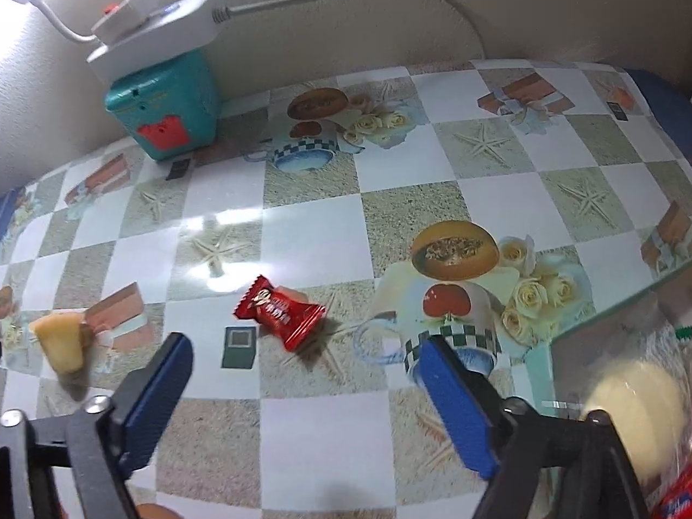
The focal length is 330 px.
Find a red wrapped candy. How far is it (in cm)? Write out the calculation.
Location: (278, 310)
Edges: (246, 290), (312, 333)
Size in pixels = sqrt((312 - 246)^2 + (333 - 290)^2) = 79 px
True size: about 4.3 cm
Distance = focal length * true size / size in pixels = 330 * 4.3 / 79 = 18.0 cm
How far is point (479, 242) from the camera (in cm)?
17.8
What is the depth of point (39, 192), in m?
0.33
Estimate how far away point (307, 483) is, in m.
0.13
